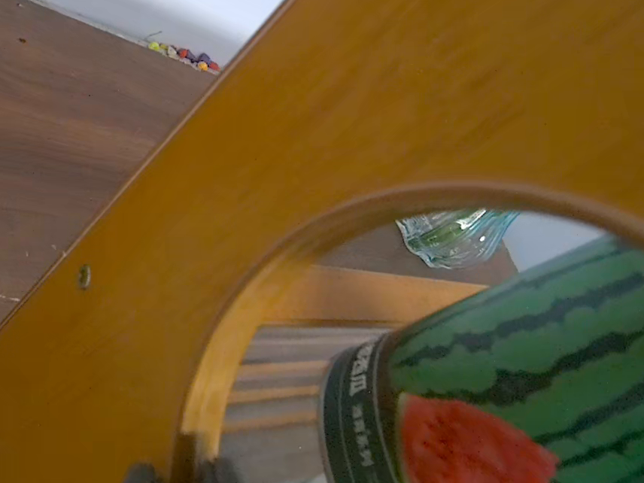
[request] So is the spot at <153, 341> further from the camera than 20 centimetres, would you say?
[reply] no
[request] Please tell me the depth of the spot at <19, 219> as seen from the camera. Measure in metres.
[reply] 0.267 metres
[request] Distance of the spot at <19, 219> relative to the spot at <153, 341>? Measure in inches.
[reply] 9.0 inches
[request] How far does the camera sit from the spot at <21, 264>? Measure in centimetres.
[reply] 25.8 centimetres
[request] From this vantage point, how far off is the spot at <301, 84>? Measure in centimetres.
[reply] 8.2 centimetres
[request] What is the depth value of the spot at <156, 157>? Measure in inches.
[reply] 3.8 inches
